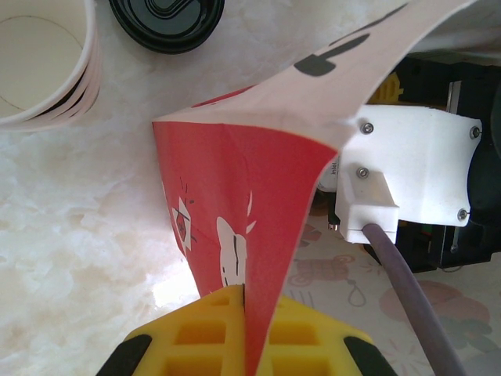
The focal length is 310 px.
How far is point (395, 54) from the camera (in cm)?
6.3
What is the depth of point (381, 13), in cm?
34.2
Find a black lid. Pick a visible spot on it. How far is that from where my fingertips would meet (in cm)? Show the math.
Where the fingertips would meet: pixel (247, 303), depth ~ 9.4 cm
Black lid: pixel (166, 27), depth ~ 25.5 cm
Ahead = object depth - fingertip depth = 25.5 - 9.4 = 16.1 cm
Right of the fingertips ~ -6.7 cm
Down from the fingertips ~ -17.1 cm
Total distance = sqrt(ahead**2 + right**2 + down**2) = sqrt(16.1**2 + (-6.7)**2 + (-17.1)**2) = 24.4 cm
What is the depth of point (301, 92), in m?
0.069
